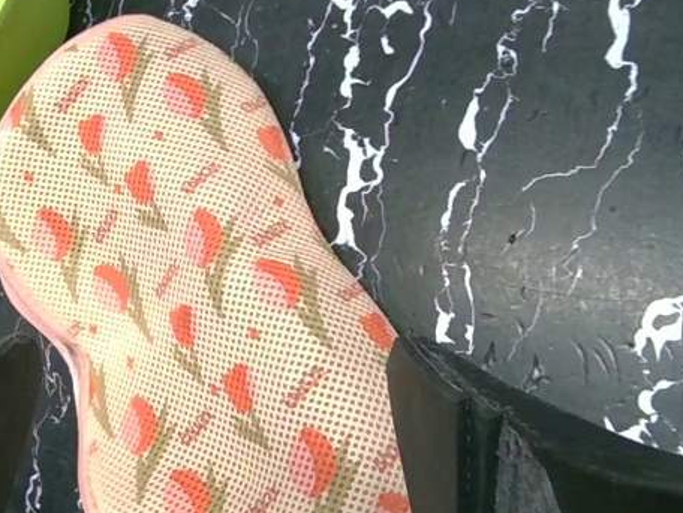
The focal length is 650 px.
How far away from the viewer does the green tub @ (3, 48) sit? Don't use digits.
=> fourteen inches
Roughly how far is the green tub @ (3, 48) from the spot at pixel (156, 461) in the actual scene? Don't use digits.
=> ten inches
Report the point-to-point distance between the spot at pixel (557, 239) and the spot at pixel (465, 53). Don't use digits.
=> four inches
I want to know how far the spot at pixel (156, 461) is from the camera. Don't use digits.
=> twelve inches
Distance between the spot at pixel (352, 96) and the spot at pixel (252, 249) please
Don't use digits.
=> four inches
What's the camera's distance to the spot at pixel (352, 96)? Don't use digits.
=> fourteen inches
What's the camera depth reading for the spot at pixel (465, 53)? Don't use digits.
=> thirteen inches
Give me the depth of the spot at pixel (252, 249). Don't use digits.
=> twelve inches
